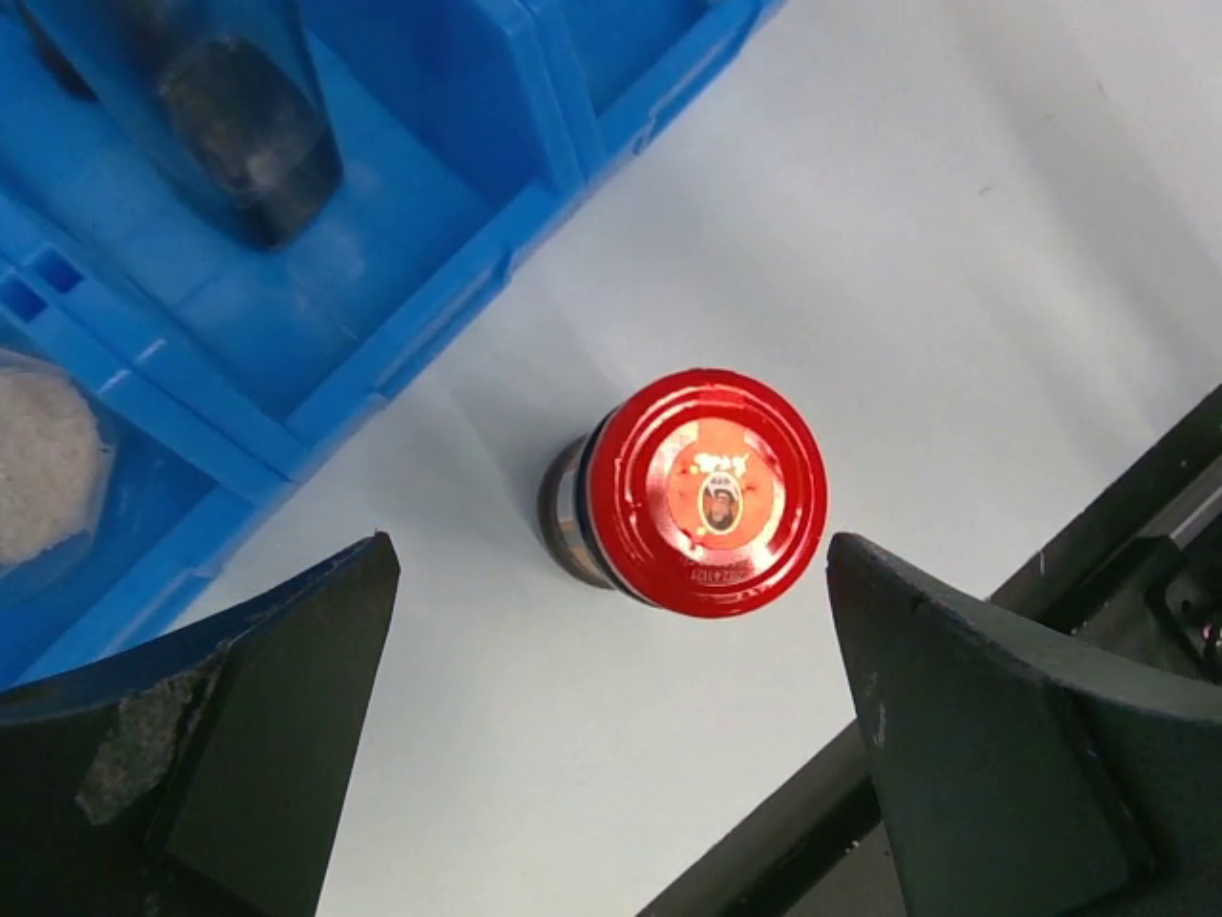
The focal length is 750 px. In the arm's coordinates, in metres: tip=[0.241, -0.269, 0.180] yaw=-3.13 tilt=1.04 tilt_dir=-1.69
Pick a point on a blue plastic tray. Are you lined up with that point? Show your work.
Blue plastic tray: at (482, 113)
Spot straight below the gripper: (526, 562)
Offset right in the picture ≈ -0.023 m
Offset up in the picture ≈ 0.158 m
Picture right, in the arm's axes = (cos(yaw), sin(yaw)) = (cos(-3.13), sin(-3.13)) = (-1.000, -0.012)
Picture up, in the arm's axes = (-sin(yaw), cos(yaw)) = (0.012, -1.000)
Move = offset right × picture right + offset up × picture up = -0.023 × (-1.000, -0.012) + 0.158 × (0.012, -1.000) = (0.025, -0.158) m
New position = tip + move = (0.241, -0.269) + (0.025, -0.158) = (0.266, -0.427) m
Length of the move = √(0.025² + (-0.158)²) = 0.160 m
Lined up (within 0.02 m)? 0.160 ≥ 0.02, so no
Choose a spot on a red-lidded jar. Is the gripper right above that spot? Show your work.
Red-lidded jar: at (690, 507)
Spot straight below the gripper: (526, 562)
Offset right in the picture ≈ 0.029 m
Offset up in the picture ≈ 0.012 m
Picture right, in the arm's axes = (cos(yaw), sin(yaw)) = (cos(-3.13), sin(-3.13)) = (-1.000, -0.012)
Picture up, in the arm's axes = (-sin(yaw), cos(yaw)) = (0.012, -1.000)
Move = offset right × picture right + offset up × picture up = 0.029 × (-1.000, -0.012) + 0.012 × (0.012, -1.000) = (-0.029, -0.012) m
New position = tip + move = (0.241, -0.269) + (-0.029, -0.012) = (0.212, -0.281) m
Length of the move = √((-0.029)² + (-0.012)²) = 0.031 m
Lined up (within 0.02 m)? 0.031 ≥ 0.02, so no
